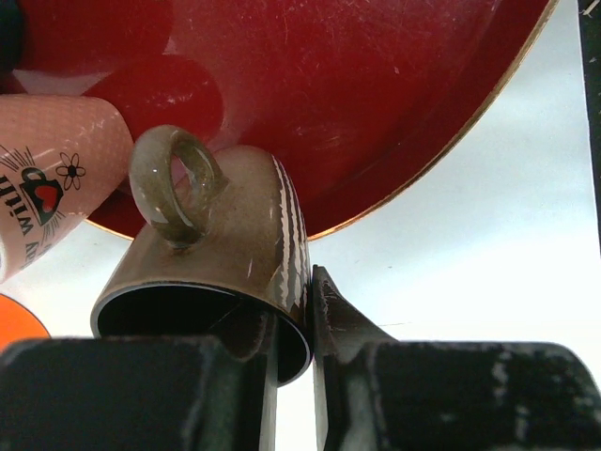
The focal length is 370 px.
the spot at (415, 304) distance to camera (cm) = 20.9
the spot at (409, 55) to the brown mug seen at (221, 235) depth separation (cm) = 3.9
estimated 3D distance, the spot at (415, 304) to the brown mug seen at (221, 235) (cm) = 14.0
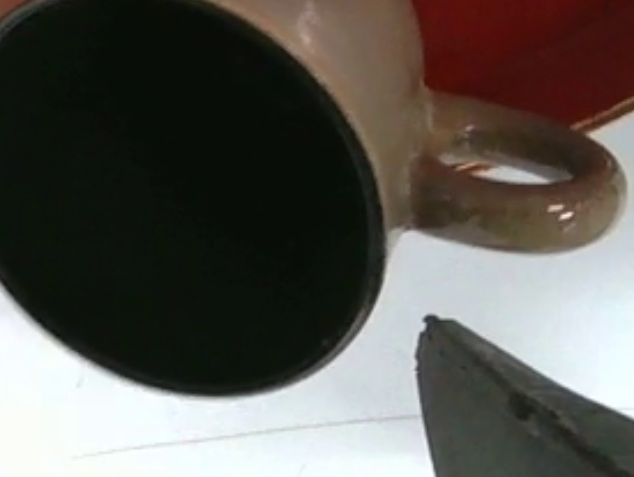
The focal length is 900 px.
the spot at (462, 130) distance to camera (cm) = 14.2
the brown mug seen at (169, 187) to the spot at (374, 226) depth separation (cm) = 3.8
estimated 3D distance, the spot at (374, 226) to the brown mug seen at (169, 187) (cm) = 5.1
